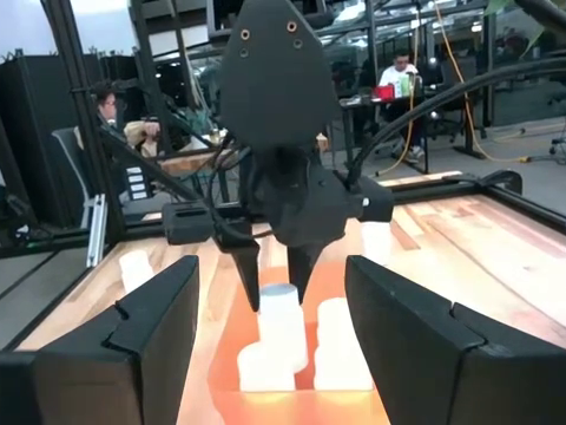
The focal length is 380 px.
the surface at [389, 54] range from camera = 390.3 centimetres
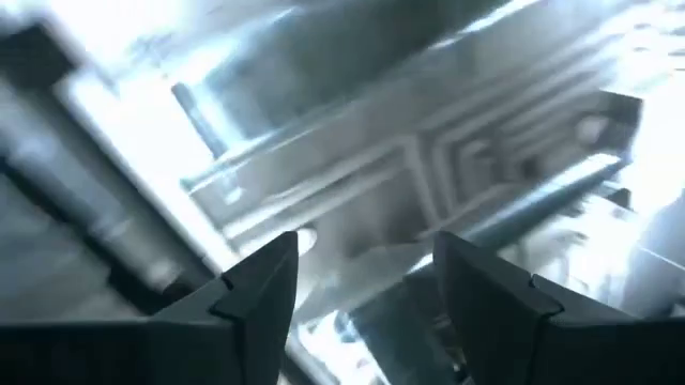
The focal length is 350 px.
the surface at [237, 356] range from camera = 6.3 centimetres
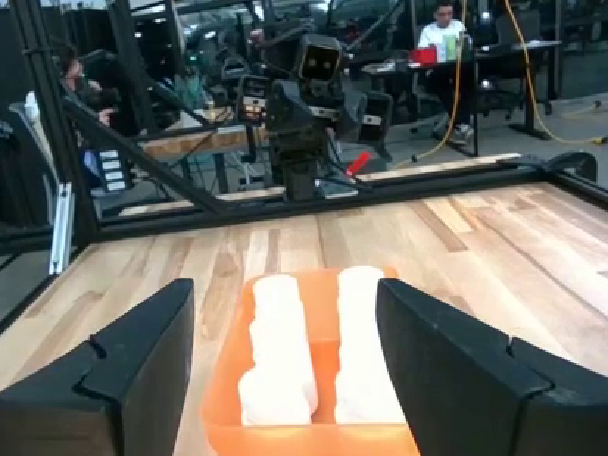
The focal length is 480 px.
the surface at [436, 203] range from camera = 73.0 centimetres
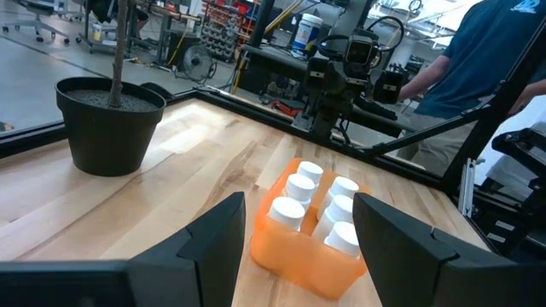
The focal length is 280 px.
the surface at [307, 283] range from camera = 29.3 centimetres
